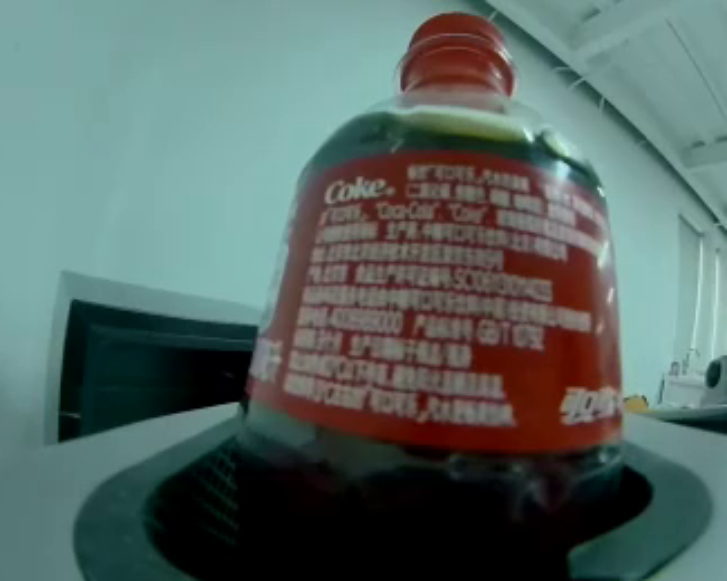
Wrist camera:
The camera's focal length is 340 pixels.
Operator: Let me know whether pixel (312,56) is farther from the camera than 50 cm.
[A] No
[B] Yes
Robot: B
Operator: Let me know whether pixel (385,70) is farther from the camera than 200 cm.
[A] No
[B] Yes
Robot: A
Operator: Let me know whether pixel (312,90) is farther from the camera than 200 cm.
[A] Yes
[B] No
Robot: B
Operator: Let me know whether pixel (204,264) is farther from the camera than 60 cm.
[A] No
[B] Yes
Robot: B
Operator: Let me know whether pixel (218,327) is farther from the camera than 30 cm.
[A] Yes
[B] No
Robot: A
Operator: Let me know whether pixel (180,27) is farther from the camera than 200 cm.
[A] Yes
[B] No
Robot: B
